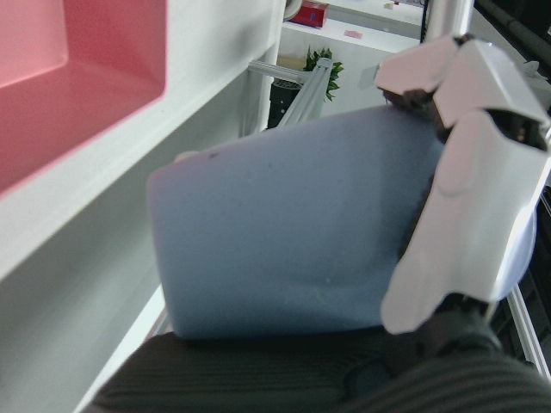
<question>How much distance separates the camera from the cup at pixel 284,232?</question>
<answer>10 cm</answer>
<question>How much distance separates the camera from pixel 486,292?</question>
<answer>8 cm</answer>
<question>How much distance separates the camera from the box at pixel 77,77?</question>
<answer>38 cm</answer>
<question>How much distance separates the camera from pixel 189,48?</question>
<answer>66 cm</answer>
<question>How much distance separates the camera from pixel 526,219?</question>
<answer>8 cm</answer>
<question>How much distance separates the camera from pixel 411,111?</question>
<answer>11 cm</answer>
